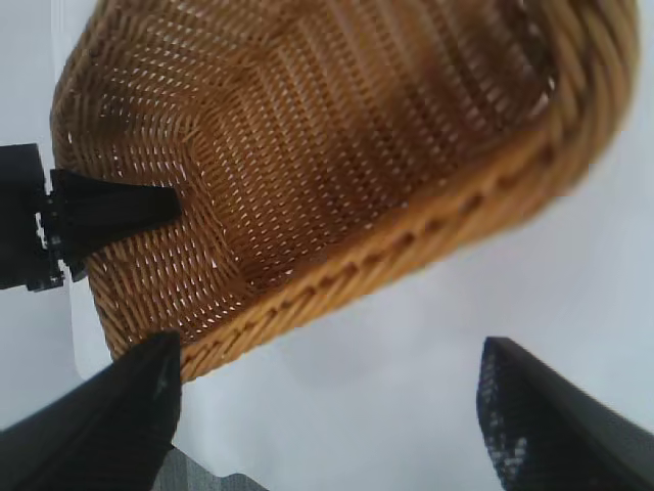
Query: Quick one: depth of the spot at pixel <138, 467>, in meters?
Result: 0.097 m
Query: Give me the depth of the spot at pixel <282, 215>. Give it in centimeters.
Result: 36.3 cm
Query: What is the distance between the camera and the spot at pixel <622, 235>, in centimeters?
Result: 23.7 cm
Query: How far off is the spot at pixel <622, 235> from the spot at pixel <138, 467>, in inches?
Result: 8.7 in
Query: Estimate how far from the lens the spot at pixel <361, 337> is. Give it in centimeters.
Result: 34.0 cm
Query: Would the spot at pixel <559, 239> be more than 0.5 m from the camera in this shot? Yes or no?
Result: no
